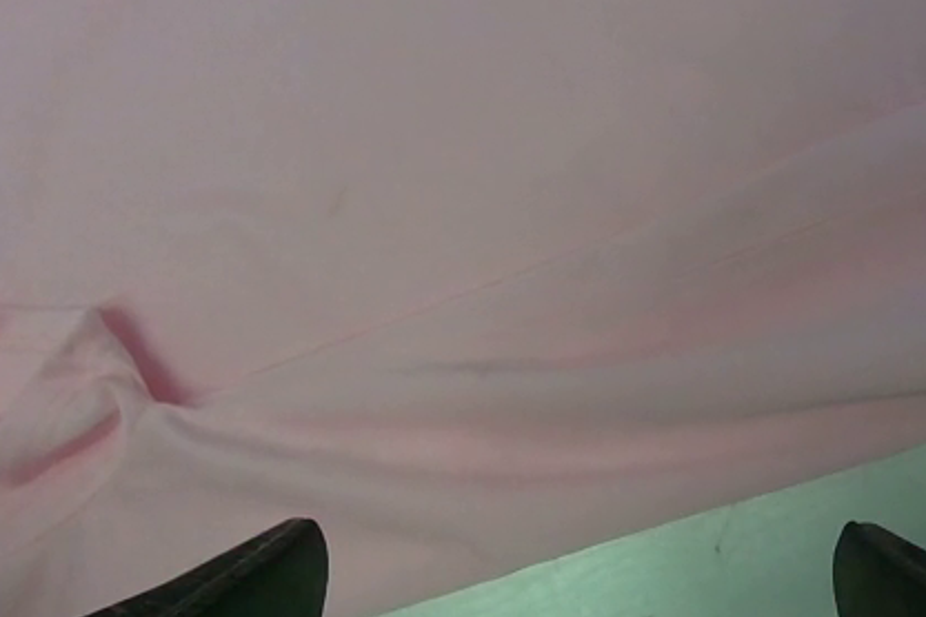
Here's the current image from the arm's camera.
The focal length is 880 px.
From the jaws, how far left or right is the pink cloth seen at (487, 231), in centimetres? 3.1 left
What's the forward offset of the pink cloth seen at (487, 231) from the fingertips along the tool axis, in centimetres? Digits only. 17.9
